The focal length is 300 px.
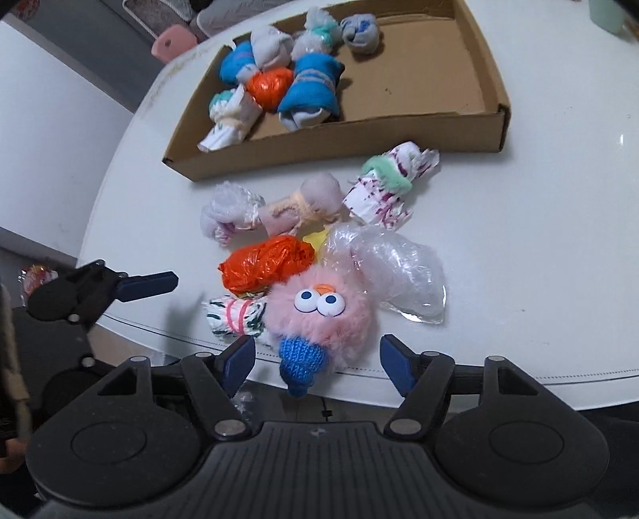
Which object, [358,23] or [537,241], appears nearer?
[537,241]

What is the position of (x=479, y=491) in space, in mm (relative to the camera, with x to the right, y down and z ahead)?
(28, 38, 36)

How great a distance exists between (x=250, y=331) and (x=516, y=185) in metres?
0.218

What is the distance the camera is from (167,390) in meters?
0.075

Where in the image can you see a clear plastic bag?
[387,267]

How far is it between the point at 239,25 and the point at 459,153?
49.0 cm

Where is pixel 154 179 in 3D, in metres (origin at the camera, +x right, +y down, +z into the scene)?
(-0.206, -0.120, 0.321)

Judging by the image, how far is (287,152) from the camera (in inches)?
9.13

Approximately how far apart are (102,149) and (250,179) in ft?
3.872

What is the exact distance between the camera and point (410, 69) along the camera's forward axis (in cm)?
22.1

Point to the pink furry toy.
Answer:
[325, 307]

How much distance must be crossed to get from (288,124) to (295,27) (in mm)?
160

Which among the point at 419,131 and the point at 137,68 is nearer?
the point at 419,131

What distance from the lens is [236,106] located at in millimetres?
230

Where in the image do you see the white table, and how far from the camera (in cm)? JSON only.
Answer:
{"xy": [519, 240], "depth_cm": 16.3}

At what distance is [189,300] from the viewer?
0.235 m

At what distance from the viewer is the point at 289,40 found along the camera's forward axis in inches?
9.05

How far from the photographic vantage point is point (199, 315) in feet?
0.739

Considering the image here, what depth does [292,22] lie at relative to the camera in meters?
0.250

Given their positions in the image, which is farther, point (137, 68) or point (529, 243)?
point (137, 68)
